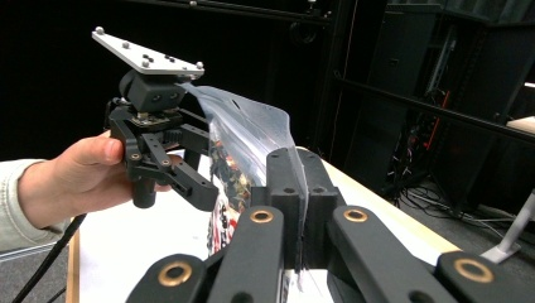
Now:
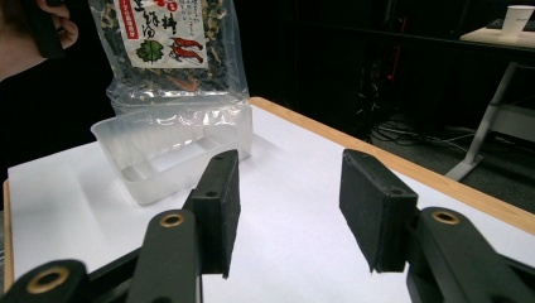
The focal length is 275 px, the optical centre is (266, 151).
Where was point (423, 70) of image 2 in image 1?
[462, 144]
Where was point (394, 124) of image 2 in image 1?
[424, 192]
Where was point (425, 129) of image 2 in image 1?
[458, 204]
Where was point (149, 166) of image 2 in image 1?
hidden
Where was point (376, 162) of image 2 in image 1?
on the gripper
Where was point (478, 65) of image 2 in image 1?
[522, 149]
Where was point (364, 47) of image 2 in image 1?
[404, 113]
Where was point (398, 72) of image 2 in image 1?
[434, 141]
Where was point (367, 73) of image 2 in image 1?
[404, 138]
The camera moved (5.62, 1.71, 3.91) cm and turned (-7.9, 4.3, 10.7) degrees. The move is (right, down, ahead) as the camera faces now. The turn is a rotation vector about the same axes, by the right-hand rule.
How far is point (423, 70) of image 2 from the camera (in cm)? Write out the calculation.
Same point in image 1: (462, 144)
Lens distortion: small
Corrected for the turn = (462, 144) rotated by (7.9, -4.3, -10.7) degrees = (428, 73)
Shift in x = 428 - 423 = 5 px, too small to triangulate
Depth by eye ≈ 172.2 cm
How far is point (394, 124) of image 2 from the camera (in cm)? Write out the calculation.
Same point in image 1: (424, 192)
Lens distortion: small
Corrected for the turn = (424, 192) rotated by (7.9, -4.3, -10.7) degrees = (398, 126)
Shift in x = 398 - 394 = 4 px, too small to triangulate
Depth by eye ≈ 207.0 cm
